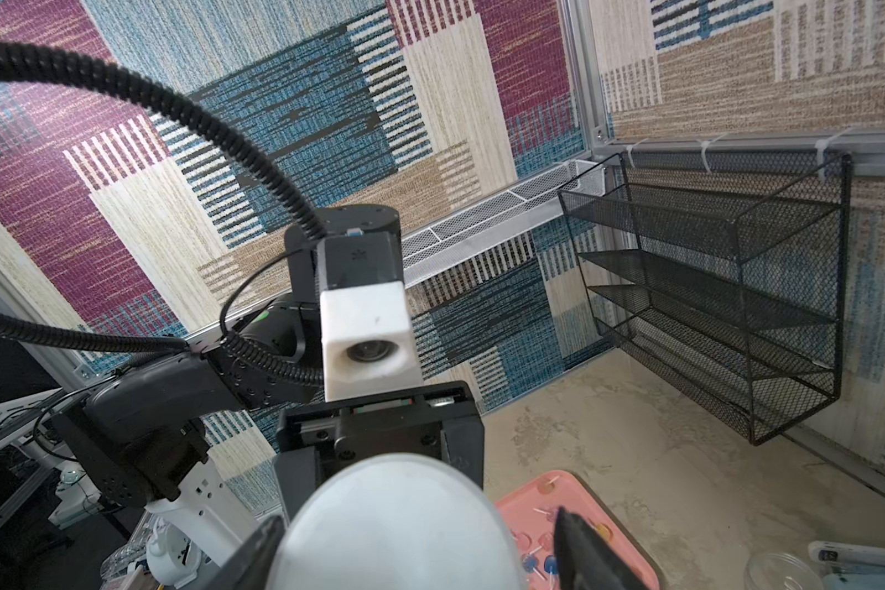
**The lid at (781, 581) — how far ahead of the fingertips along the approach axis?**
Along where the gripper points, the separation between its tips and the lid at (781, 581) is 14.5 cm.

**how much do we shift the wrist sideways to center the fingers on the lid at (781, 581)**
Seen from the wrist camera, the lid at (781, 581) is offset from the fingertips by 32.2 cm right.

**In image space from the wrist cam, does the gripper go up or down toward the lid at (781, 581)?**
In the camera picture, the vertical way to aim at the lid at (781, 581) is down.

